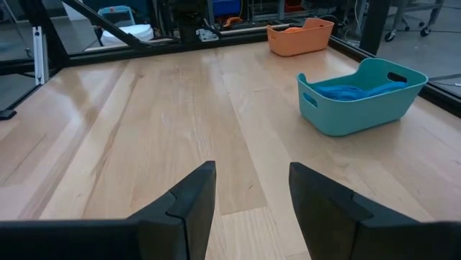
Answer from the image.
Operator: Work out how far left or right the corner teal basket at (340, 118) is from the claw. (Unit: mm) Number only. Use signs: + is right.
Robot: +121
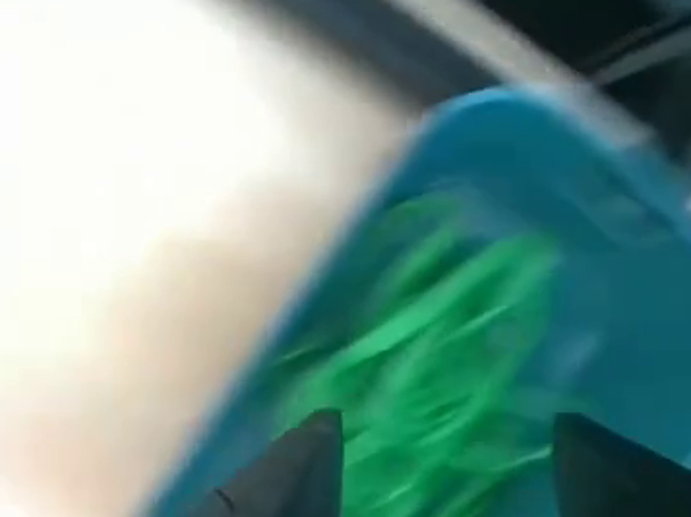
Operator: Work out how far left or right the corner teal basket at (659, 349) is from the claw. (Unit: mm) Number only. Count right as positive.
Robot: +64
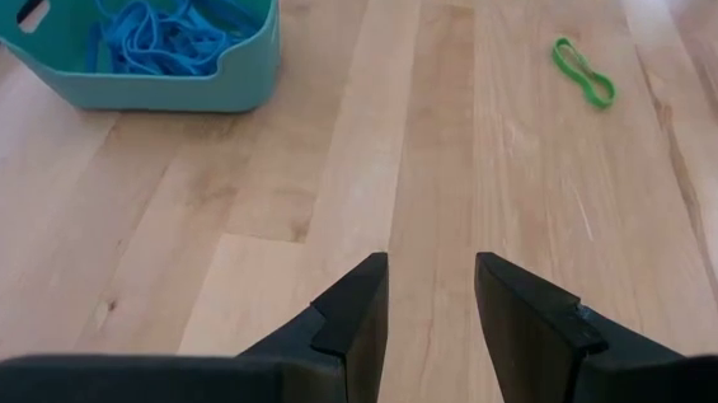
Operator: Work out how far left or right the corner teal basket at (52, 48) is from the claw. (Unit: mm) Number only. Use signs: + is right.
Robot: -232
